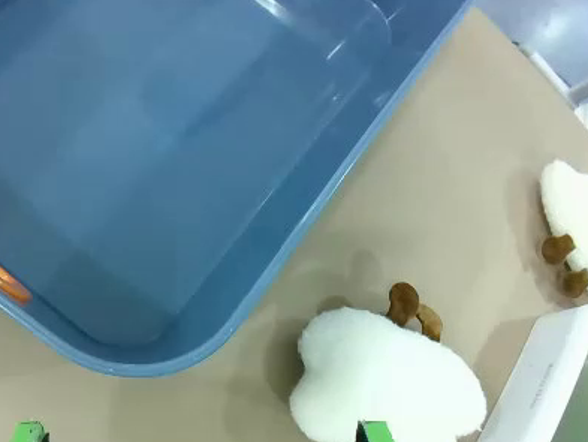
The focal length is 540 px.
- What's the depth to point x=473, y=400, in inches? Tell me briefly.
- The camera depth at point x=473, y=400 is 9.6 inches.
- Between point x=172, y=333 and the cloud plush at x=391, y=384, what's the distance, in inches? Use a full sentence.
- The actual distance between point x=172, y=333 and the cloud plush at x=391, y=384 is close to 3.8 inches.
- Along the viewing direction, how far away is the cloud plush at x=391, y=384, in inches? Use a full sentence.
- From the lens, the cloud plush at x=391, y=384 is about 8.9 inches away.
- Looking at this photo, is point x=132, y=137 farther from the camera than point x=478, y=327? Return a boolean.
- false
